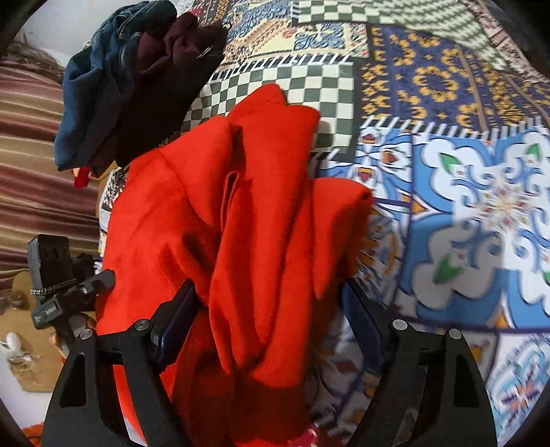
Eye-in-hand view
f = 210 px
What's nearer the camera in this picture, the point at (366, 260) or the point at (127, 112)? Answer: point at (366, 260)
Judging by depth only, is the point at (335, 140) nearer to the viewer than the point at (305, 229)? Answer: No
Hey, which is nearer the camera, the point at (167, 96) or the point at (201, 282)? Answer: point at (201, 282)
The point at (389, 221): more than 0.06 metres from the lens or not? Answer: Yes
